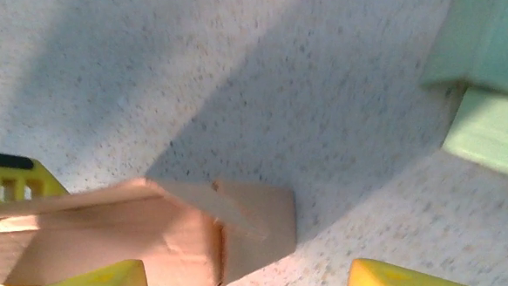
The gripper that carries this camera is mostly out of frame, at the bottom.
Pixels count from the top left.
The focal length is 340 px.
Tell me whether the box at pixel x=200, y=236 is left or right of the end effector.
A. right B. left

B. left

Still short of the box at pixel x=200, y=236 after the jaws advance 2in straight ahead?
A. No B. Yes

A. No

